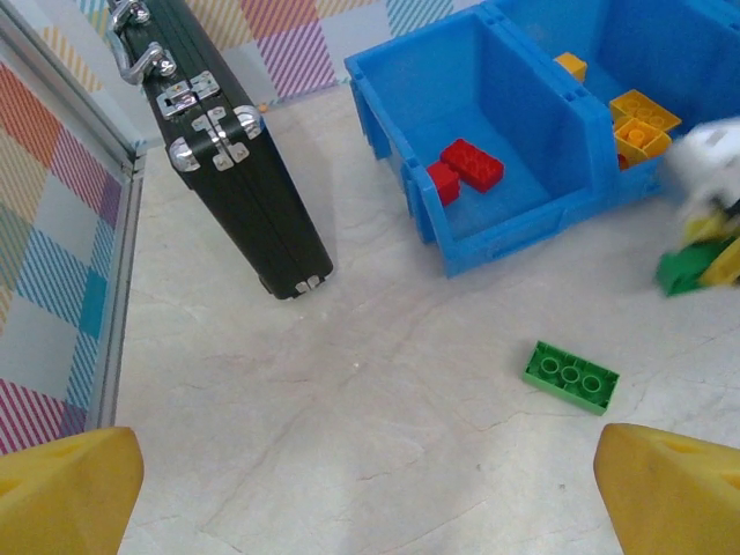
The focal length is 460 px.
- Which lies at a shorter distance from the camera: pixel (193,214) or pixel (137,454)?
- pixel (137,454)
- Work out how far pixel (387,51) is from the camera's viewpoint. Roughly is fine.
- 46 cm
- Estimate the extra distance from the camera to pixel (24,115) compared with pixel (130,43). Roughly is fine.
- 16 cm
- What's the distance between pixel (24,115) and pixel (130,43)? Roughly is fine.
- 26 cm
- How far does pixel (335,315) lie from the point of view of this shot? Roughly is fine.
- 45 cm
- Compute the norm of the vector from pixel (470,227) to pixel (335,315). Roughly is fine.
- 16 cm
